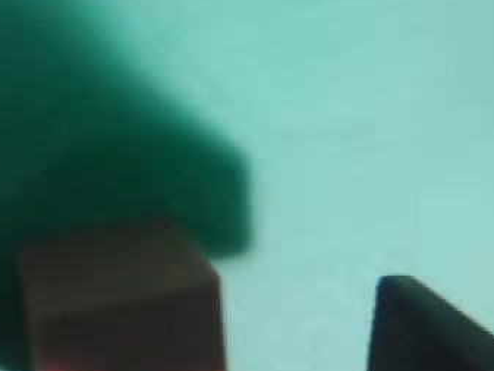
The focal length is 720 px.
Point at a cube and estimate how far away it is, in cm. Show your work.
Pixel: (122, 299)
Endpoints: (33, 364), (221, 332)
Size in pixels = sqrt((221 - 33)**2 + (364 - 332)**2) = 191 px
Physical size ~ 3.0 cm
Depth = focal length * physical size / size in pixels = 720 * 3.0 / 191 = 11.3 cm
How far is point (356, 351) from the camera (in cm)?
16.3
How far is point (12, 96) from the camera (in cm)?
13.1
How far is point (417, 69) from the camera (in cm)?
15.2
